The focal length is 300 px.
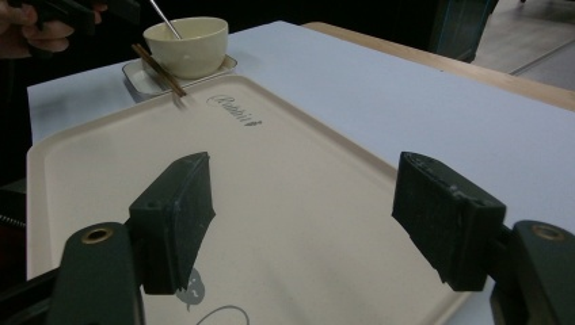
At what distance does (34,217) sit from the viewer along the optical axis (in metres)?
0.239

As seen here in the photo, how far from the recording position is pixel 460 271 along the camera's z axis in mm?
71

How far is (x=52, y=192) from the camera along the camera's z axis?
0.272 m

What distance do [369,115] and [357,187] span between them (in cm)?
12.4

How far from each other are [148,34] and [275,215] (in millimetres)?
365

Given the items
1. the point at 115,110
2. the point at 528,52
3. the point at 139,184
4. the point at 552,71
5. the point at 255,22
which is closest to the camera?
the point at 139,184

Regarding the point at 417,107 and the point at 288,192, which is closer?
the point at 288,192

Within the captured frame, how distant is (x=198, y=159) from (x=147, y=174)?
0.219 metres

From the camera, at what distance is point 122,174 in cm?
28.6

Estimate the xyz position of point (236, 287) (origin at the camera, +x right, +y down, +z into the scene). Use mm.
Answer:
(-32, 81, 189)

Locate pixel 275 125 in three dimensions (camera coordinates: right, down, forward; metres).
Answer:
(-0.012, -0.041, 0.331)

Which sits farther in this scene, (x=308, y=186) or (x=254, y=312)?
(x=308, y=186)

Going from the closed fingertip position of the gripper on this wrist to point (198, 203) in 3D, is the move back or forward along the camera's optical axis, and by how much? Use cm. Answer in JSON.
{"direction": "back", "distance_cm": 2.6}

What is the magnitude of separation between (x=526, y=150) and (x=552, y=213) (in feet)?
0.256

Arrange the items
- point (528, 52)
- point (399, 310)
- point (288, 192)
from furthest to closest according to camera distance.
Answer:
point (528, 52)
point (288, 192)
point (399, 310)

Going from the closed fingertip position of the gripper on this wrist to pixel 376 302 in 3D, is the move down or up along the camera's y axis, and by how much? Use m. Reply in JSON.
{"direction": "down", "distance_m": 0.078}

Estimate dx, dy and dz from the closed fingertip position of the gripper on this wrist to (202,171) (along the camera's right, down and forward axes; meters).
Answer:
(-0.035, -0.004, -0.021)

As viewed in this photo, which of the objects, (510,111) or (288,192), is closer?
(288,192)

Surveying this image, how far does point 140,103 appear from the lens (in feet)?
1.222

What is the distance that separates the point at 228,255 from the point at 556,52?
2692 mm

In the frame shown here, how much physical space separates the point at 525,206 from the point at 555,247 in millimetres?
214

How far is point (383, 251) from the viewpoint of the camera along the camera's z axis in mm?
202

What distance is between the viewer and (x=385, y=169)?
254 mm

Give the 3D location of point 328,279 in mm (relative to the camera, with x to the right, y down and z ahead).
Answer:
(27, 76, 189)

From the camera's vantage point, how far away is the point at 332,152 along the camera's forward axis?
0.287 m

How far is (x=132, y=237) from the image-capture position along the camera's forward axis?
6.9cm

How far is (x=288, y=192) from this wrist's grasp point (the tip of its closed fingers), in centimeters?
14.0
